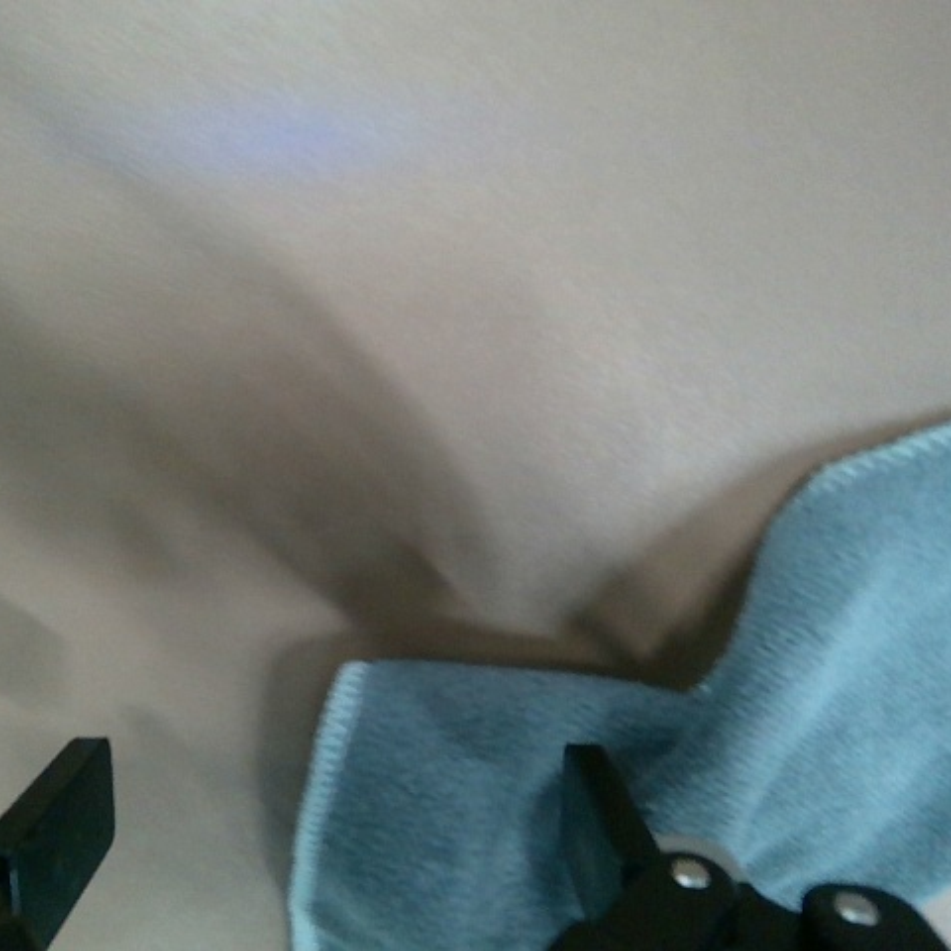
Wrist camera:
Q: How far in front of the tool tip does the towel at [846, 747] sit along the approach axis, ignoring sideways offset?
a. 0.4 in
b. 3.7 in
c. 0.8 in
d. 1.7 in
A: a
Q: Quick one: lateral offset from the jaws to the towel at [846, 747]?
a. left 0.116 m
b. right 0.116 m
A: b
